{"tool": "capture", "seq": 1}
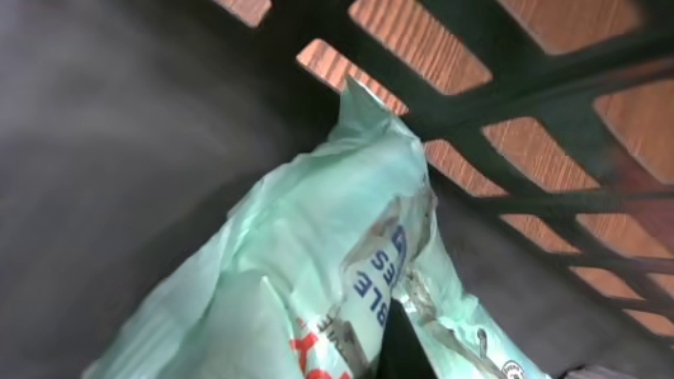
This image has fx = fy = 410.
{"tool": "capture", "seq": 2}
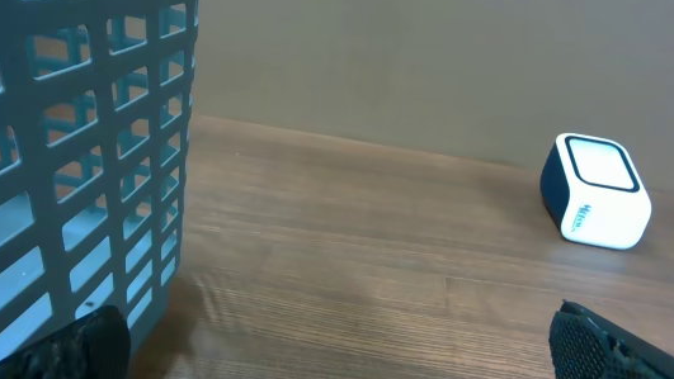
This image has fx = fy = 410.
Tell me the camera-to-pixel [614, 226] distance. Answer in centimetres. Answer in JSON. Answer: {"answer_cm": 44.3}
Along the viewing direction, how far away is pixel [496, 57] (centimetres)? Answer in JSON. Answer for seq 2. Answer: {"answer_cm": 54.5}
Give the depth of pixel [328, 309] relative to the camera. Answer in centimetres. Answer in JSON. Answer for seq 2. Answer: {"answer_cm": 33.4}
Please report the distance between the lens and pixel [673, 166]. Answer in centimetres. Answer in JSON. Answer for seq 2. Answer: {"answer_cm": 59.3}
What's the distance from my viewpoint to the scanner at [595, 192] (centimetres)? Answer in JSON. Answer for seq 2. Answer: {"answer_cm": 44.0}
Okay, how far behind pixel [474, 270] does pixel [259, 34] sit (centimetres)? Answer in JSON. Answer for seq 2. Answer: {"answer_cm": 16.7}
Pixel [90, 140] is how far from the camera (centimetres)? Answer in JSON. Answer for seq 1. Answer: {"answer_cm": 11.5}
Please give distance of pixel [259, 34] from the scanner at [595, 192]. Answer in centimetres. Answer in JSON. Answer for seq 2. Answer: {"answer_cm": 46.1}
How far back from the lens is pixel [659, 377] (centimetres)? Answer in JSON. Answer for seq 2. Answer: {"answer_cm": 6.5}
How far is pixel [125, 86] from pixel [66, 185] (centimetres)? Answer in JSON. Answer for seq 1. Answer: {"answer_cm": 3.2}
